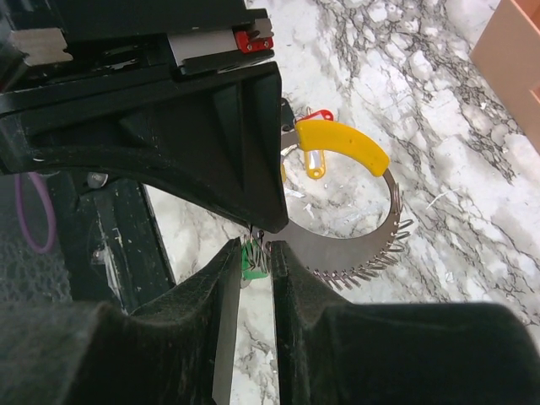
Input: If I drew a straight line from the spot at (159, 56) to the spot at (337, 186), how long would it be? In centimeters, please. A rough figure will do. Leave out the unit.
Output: 29
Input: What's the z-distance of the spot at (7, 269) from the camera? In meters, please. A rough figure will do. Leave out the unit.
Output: 0.43
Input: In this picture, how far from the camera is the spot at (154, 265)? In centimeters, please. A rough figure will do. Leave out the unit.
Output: 39
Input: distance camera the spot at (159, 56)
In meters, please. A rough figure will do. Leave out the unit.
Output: 0.10
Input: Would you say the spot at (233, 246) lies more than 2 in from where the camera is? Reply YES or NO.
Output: YES
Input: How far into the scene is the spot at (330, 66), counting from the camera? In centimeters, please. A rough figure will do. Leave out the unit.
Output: 41
